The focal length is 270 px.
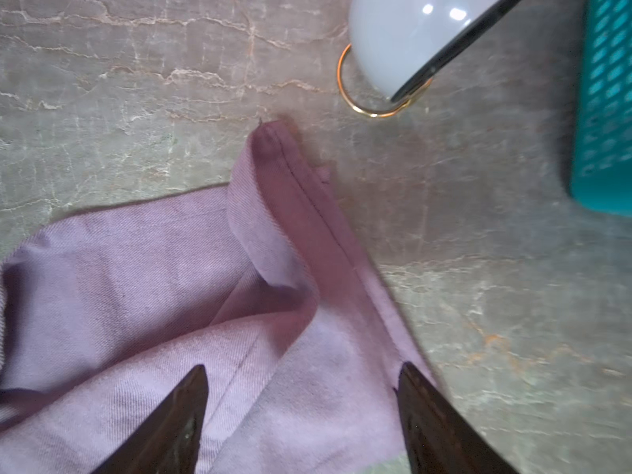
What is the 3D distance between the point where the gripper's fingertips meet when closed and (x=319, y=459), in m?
0.12

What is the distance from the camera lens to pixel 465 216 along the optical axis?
19.8cm

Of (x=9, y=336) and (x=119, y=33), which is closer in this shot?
(x=9, y=336)

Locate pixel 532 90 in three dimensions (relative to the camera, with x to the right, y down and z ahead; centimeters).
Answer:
(16.0, -10.2, 20.7)

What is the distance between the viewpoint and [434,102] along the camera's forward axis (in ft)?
0.66

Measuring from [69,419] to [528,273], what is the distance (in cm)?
30.8

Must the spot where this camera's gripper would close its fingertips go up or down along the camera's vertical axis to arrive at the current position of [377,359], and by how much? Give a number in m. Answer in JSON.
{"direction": "down", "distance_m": 0.029}

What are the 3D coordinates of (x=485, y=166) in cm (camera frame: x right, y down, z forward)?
(12.2, -4.8, 20.2)

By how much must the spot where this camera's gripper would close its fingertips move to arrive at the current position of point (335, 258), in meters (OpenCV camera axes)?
(0.019, -0.035, 0.091)

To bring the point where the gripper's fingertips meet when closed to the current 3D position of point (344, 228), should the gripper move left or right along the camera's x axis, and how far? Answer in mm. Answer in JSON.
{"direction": "right", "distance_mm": 25}

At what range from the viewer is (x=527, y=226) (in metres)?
0.20

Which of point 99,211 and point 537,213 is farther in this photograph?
point 537,213

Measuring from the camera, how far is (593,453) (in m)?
0.20

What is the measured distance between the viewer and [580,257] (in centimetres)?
20.2

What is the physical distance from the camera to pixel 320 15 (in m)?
0.20

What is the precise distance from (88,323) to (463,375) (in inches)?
10.28

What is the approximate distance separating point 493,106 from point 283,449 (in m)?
0.27

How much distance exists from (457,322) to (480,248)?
5.1cm

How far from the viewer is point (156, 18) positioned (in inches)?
7.54

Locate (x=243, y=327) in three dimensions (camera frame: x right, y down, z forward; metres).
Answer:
(-0.041, 0.047, 0.146)

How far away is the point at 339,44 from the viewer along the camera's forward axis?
7.86 inches

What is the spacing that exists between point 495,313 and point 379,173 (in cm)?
12.2

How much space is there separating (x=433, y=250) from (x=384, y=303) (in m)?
0.05

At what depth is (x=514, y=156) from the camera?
203mm

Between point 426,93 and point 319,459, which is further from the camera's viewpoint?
point 426,93
